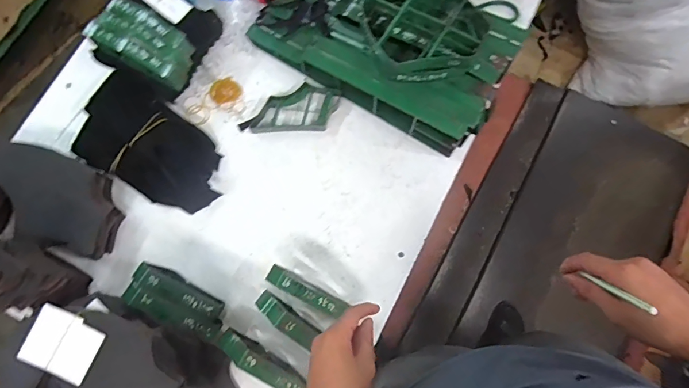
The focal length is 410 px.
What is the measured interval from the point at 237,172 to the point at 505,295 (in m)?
1.045

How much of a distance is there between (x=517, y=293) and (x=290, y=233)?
3.154 ft

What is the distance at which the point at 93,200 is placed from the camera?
2.539 ft

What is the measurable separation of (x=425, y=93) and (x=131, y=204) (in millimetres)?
625

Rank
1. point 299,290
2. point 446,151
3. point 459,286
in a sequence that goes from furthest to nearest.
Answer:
point 459,286 > point 446,151 > point 299,290

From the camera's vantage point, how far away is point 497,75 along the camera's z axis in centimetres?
79.4

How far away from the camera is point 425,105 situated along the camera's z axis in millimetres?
768

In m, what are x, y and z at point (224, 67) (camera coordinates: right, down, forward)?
(-0.266, -0.281, 0.914)

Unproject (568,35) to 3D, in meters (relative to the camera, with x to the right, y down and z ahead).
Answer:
(1.003, -0.706, 1.827)

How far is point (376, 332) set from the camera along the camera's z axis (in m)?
0.779

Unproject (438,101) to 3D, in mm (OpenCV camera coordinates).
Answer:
(177, -173, 768)

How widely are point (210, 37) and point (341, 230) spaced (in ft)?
1.625

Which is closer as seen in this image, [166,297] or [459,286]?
[166,297]

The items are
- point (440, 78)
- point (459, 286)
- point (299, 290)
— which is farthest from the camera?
point (459, 286)

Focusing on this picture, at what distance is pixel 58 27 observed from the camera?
192.3 centimetres

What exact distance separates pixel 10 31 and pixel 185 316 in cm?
180.7

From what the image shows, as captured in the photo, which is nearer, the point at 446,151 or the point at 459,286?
the point at 446,151

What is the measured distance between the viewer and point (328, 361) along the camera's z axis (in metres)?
0.441

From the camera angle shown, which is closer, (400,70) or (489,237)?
(400,70)

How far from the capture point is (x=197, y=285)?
818mm

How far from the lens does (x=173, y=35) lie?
0.793 metres

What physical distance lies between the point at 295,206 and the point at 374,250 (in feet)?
0.601

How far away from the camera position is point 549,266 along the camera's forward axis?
144.2 centimetres
